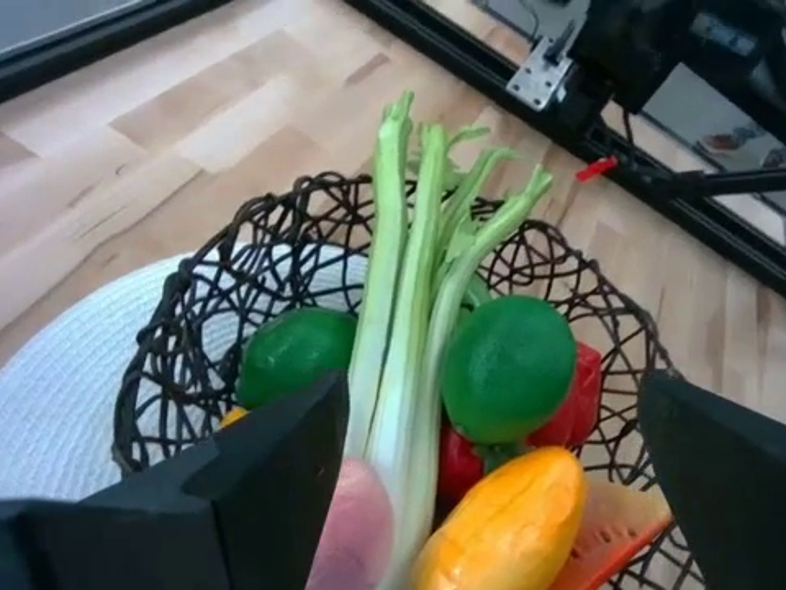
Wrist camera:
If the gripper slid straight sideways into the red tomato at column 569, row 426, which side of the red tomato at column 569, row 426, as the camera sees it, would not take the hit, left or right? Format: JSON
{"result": "right"}
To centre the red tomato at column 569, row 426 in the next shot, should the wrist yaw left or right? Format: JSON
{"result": "right"}
